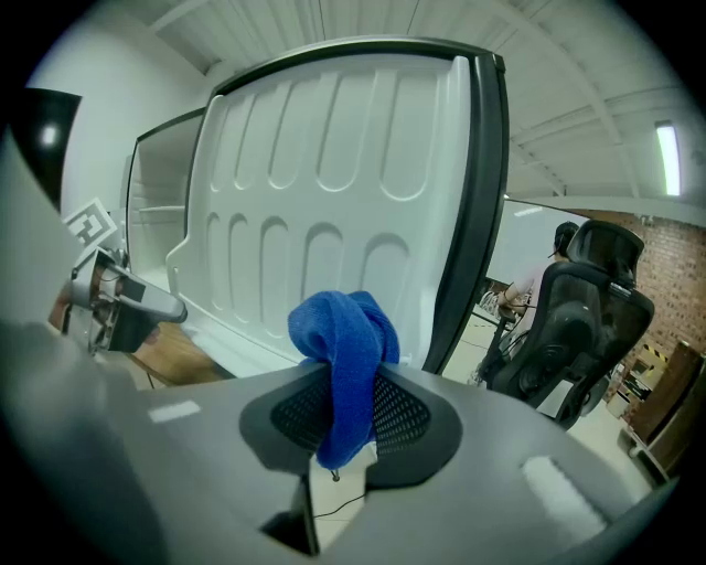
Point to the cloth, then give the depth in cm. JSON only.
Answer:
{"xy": [343, 337], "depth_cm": 8.3}

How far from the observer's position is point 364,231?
5.66 inches

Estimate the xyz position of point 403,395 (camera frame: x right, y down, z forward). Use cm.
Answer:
(2.2, 5.4, 6.7)

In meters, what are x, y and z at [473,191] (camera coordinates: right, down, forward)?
(0.088, -0.066, 0.101)

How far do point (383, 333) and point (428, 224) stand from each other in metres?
0.093

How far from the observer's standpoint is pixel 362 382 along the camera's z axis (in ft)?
0.276

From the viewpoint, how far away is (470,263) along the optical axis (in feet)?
0.372

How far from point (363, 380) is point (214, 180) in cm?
29.9

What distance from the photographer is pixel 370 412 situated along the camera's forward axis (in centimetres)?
8.7

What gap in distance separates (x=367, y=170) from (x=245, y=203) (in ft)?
0.485

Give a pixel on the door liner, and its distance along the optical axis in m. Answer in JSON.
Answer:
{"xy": [321, 211], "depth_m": 0.149}

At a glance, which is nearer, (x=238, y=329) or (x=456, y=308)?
(x=456, y=308)

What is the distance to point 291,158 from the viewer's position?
5.64 inches

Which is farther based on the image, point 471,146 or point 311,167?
point 311,167

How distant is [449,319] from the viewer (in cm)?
12.7

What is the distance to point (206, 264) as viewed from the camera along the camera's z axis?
0.690 feet

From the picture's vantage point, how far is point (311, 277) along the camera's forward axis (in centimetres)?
16.8

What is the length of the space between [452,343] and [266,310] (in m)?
0.212
